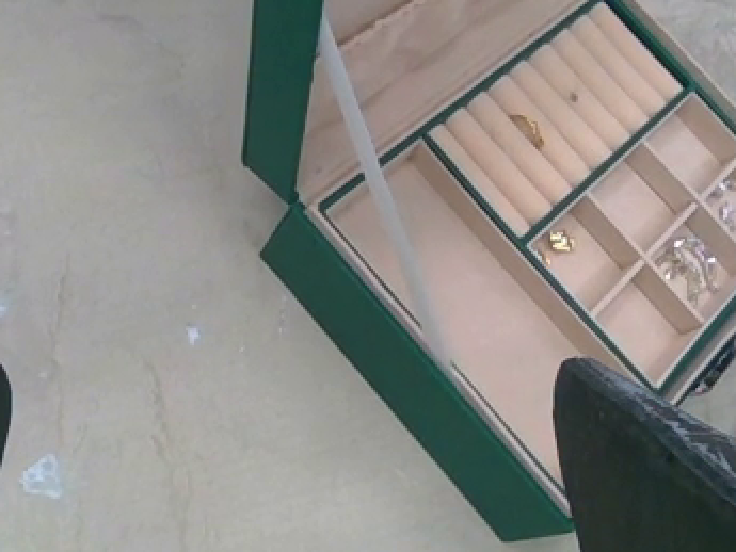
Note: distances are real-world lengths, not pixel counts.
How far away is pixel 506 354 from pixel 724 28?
30.6cm

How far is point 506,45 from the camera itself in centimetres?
43.9

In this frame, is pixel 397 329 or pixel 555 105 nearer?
pixel 397 329

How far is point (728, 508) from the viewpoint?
90mm

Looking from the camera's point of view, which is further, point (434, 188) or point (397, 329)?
point (434, 188)

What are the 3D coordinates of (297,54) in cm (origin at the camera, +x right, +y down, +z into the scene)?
(-2.4, -7.5, 30.5)

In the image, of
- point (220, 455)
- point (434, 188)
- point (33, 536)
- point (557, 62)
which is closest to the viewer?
point (33, 536)

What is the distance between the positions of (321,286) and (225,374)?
0.06 metres

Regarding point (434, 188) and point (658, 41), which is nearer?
point (434, 188)

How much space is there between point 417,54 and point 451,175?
5.5 centimetres

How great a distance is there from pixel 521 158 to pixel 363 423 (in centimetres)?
14.0

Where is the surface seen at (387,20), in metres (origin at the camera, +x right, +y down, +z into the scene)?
(0.007, -0.101, 0.356)

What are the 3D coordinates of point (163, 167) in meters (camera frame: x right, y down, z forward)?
(-0.096, -0.051, 0.422)

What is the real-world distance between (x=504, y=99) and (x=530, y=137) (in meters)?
0.02

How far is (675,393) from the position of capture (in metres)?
0.40

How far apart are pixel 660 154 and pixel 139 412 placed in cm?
28.0

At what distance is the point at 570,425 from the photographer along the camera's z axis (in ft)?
0.47

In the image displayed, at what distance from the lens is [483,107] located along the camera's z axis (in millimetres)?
423

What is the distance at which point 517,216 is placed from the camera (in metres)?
0.41

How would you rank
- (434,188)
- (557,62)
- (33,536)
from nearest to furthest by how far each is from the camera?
1. (33,536)
2. (434,188)
3. (557,62)

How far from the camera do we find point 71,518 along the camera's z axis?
36.2cm

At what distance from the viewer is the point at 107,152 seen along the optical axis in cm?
41.5

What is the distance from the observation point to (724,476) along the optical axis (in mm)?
96
